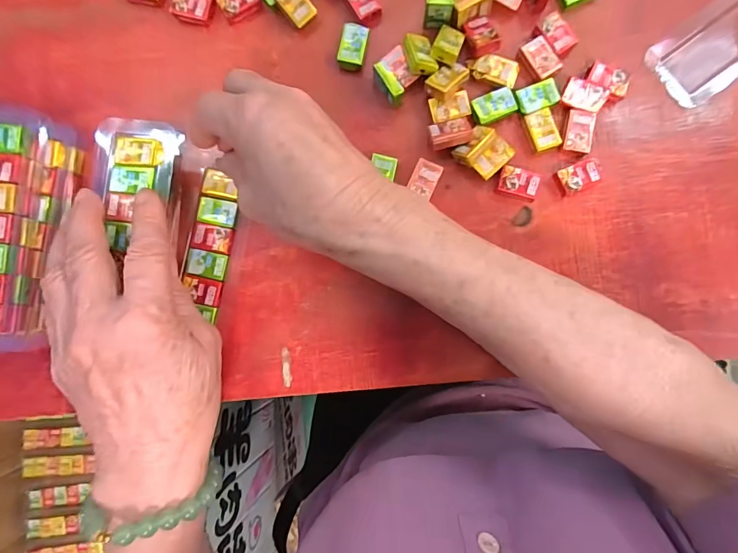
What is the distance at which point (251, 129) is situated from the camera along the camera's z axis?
18.7 centimetres

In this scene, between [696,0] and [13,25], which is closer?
[696,0]

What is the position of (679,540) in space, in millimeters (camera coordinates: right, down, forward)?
(146, 124, 190)

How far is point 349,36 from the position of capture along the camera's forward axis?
0.262 meters

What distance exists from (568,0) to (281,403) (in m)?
0.690

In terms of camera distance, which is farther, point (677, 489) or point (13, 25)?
point (13, 25)

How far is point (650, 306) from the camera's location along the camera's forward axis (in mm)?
253

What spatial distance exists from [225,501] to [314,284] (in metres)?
0.330

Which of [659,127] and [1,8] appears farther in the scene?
[1,8]

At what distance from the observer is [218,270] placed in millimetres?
257

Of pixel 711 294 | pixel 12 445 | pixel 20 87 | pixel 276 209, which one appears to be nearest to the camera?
pixel 276 209

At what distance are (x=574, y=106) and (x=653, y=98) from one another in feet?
0.164

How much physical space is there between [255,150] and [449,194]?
0.417ft

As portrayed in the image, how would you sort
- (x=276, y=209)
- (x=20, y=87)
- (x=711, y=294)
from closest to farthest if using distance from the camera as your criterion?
(x=276, y=209) < (x=711, y=294) < (x=20, y=87)

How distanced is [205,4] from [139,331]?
0.733ft

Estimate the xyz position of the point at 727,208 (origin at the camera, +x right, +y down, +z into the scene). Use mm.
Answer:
(226, -43, 255)

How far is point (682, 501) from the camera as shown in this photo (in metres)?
0.193

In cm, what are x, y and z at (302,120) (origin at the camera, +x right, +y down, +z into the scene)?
(-3.2, -7.5, 19.3)

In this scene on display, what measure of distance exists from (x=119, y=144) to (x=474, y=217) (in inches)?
8.63

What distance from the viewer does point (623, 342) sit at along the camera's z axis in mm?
183

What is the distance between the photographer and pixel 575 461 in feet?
0.817

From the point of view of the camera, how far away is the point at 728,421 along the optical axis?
16.8 cm

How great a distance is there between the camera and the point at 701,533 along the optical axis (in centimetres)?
18.3
